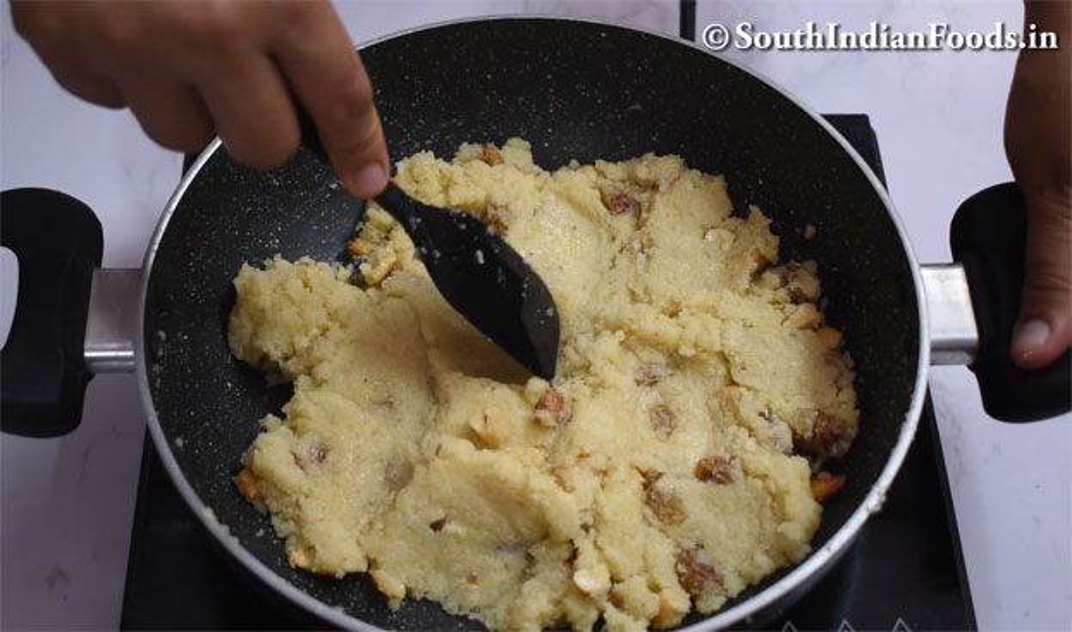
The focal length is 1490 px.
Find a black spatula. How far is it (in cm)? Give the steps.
Position in the image: (475, 276)
Edge pixels: (303, 117), (554, 352)
Size in pixels = √((554 − 303)² + (352 − 117)²) = 344 px
Actual size ≈ 11.5 cm
Depth = focal length × actual size / size in pixels = 1490 × 11.5 / 344 = 49.8 cm
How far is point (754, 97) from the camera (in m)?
0.542
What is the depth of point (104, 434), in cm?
54.4
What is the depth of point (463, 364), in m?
0.522
